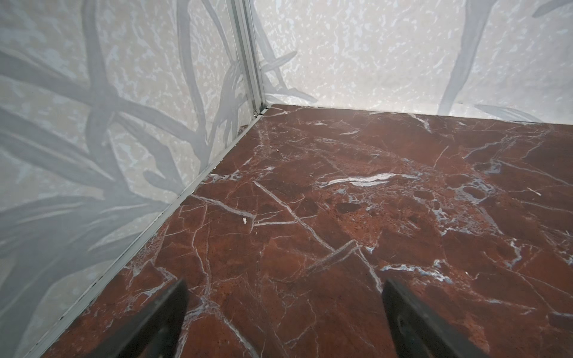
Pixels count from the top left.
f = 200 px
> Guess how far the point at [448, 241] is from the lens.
0.192 metres
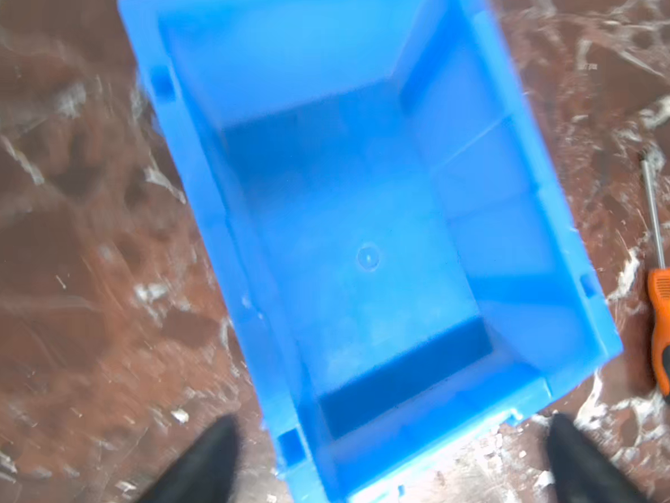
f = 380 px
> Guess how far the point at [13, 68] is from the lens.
0.255 metres
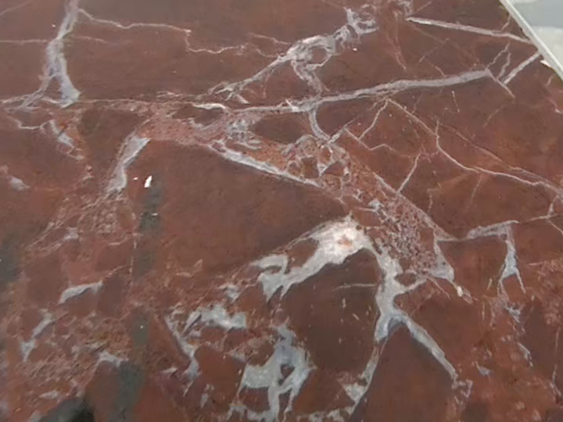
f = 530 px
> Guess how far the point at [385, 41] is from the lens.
0.299 metres
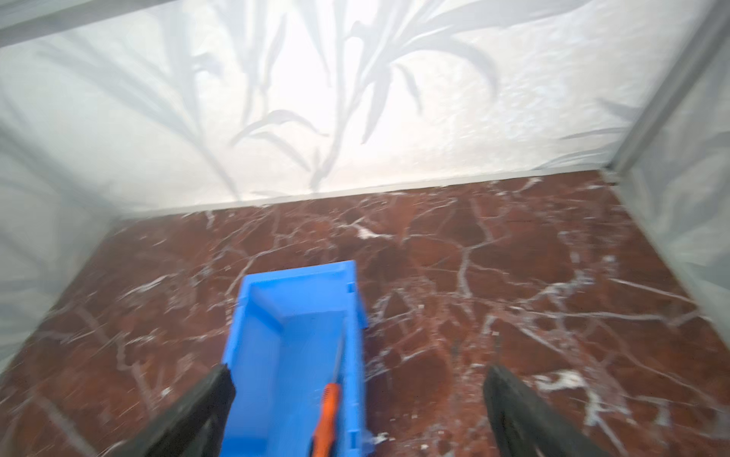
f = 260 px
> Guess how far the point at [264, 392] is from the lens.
0.338 metres
